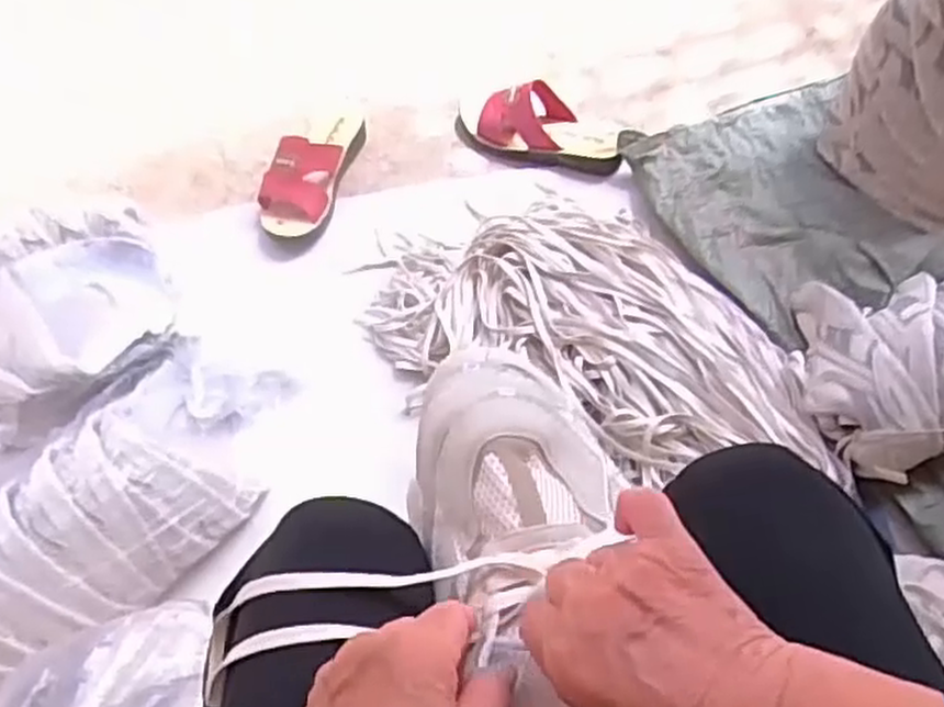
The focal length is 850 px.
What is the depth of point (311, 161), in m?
1.04
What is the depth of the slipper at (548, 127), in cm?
108.1
